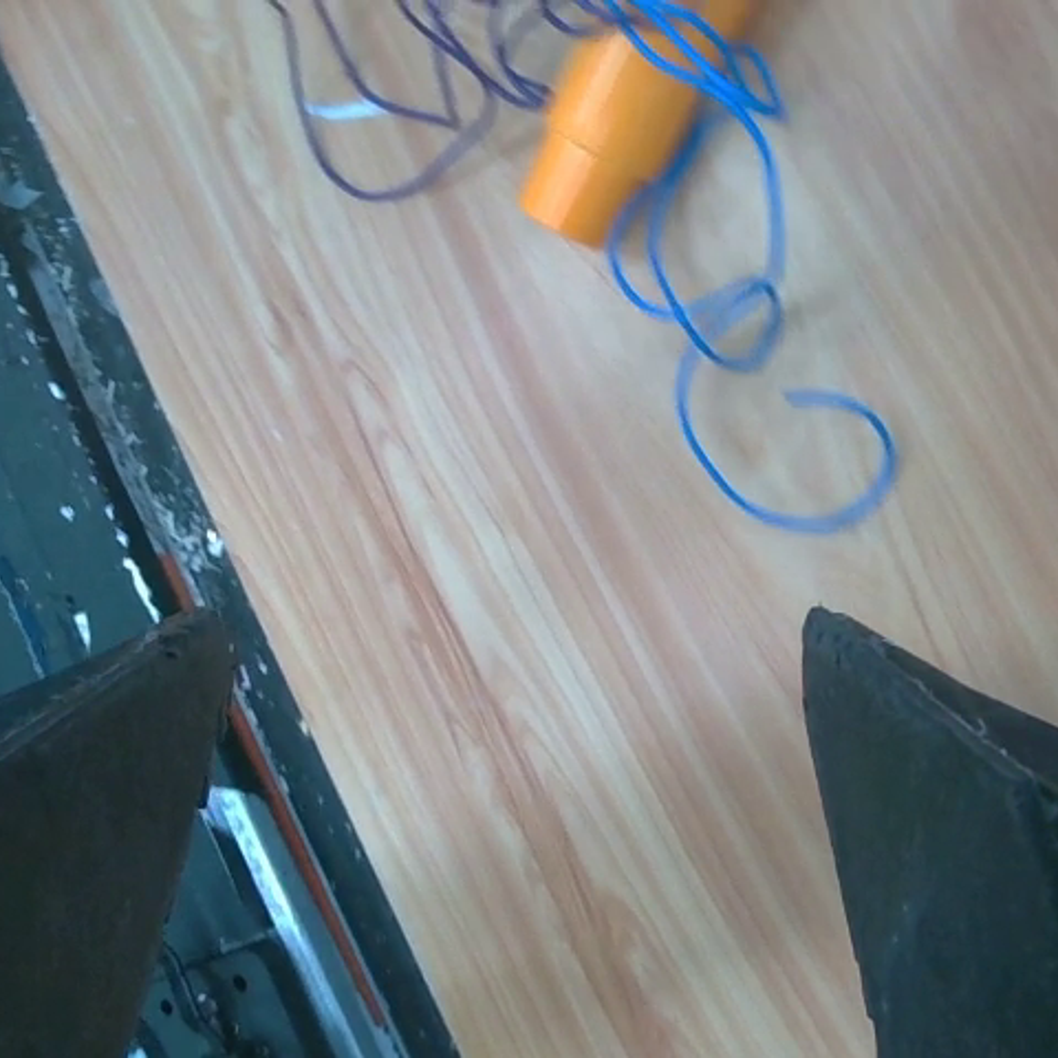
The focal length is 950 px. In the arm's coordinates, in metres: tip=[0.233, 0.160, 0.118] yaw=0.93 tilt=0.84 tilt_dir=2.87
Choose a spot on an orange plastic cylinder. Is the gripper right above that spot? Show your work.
Orange plastic cylinder: at (618, 120)
Where the gripper would land: (680, 549)
Gap right in the picture ≈ -0.009 m
Gap up in the picture ≈ 0.103 m
Picture right, in the arm's axes = (cos(yaw), sin(yaw)) = (cos(0.93), sin(0.93)) = (0.598, 0.802)
Picture up, in the arm's axes = (-sin(yaw), cos(yaw)) = (-0.802, 0.598)
Move = gap right × picture right + gap up × picture up = -0.009 × (0.598, 0.802) + 0.103 × (-0.802, 0.598) = (-0.088, 0.054) m
Goal = tip + move = (0.233, 0.160) + (-0.088, 0.054) = (0.145, 0.214) m
Distance to move = √((-0.088)² + 0.054²) = 0.103 m
Lined up (within 0.02 m)? 0.103 ≥ 0.02, so no
